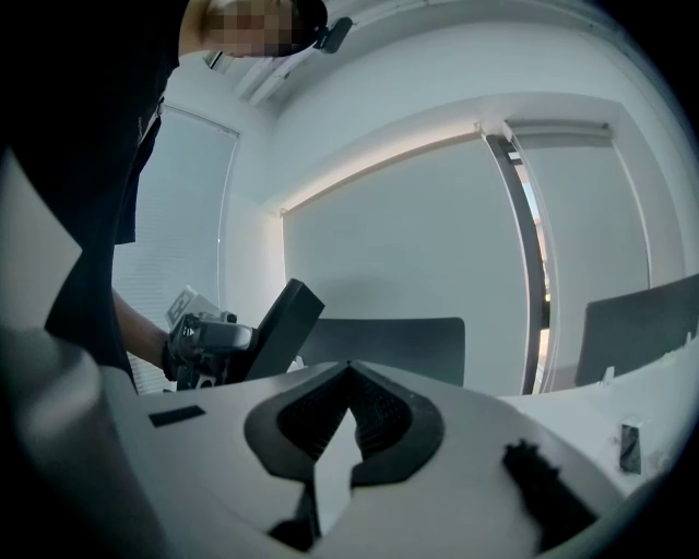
Question: How far is the case @ x=274, y=325 to pixel x=390, y=299? Reply in plain English.
Answer: Around 0.591 meters.

Question: How far is pixel x=492, y=382 to pixel x=355, y=158? Reply in plain English.
Answer: Around 1.163 meters.

Question: How far is pixel x=250, y=298 to pixel x=388, y=133? Reply in plain English.
Answer: Around 1.135 meters.

Question: How far is pixel x=279, y=332 to pixel x=347, y=331? Reply in plain English.
Answer: Around 0.479 meters.

Question: How far is the case @ x=274, y=325 from me, looking through this camera? Reply in plain English.
Answer: Close to 0.154 meters.

Question: Can you see whether pixel x=388, y=133 or pixel x=492, y=382 is farther from the camera? Reply in plain English.
Answer: I'd go with pixel x=388, y=133.

Question: How far is pixel x=279, y=332 from where the picture was taken? Reply in plain English.
Answer: 0.157 meters or so.

Question: Of pixel x=347, y=331 and pixel x=250, y=298, is the latter farther from the camera?
Answer: yes

